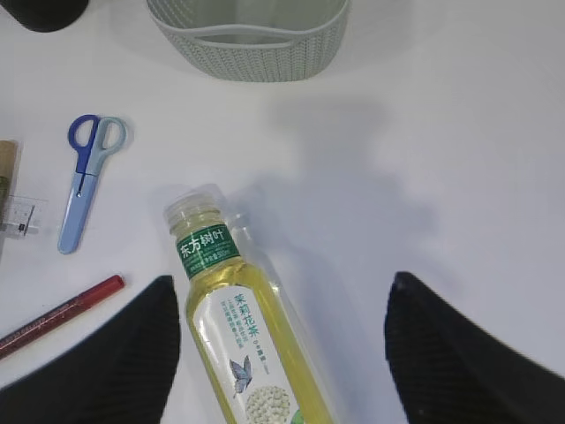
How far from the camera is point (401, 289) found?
0.349ft

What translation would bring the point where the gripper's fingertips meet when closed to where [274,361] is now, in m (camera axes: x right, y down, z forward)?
(-0.005, 0.079, 0.151)

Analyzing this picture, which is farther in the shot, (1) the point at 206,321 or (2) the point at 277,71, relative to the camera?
(2) the point at 277,71

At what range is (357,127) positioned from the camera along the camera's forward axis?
1.220ft

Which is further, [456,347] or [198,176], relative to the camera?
[198,176]

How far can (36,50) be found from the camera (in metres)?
0.415

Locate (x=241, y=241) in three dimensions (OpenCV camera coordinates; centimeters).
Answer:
(-3.5, 3.8, 35.4)

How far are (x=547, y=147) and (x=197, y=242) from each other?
0.289m

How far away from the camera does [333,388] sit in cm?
32.2

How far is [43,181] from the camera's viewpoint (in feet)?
1.246

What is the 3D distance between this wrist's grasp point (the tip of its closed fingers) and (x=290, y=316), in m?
0.227

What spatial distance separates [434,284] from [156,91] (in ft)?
0.949

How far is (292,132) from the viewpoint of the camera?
1.231 ft

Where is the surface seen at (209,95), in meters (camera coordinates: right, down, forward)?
(-0.067, -0.089, 0.390)

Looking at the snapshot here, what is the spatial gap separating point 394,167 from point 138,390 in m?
0.303

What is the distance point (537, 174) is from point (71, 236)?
1.256 ft

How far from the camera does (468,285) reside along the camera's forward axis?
1.092 ft

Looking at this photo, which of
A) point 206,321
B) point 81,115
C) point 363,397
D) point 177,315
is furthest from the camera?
point 81,115

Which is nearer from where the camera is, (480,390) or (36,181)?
(480,390)

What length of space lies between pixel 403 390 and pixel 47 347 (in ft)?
1.080

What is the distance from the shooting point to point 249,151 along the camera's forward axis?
37.4 cm

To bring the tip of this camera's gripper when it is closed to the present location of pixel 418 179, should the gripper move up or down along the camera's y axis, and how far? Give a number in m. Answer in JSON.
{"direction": "up", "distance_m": 0.038}

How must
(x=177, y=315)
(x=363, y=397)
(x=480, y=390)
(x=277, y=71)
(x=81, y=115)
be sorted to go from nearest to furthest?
(x=480, y=390), (x=177, y=315), (x=363, y=397), (x=277, y=71), (x=81, y=115)

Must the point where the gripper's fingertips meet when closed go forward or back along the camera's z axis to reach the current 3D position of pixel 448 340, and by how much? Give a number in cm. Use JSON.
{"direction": "back", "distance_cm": 3.8}

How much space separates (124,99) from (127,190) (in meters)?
0.086

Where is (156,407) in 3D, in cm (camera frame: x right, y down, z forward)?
(-2.9, 4.9, 10.1)

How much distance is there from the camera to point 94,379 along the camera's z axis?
0.071m
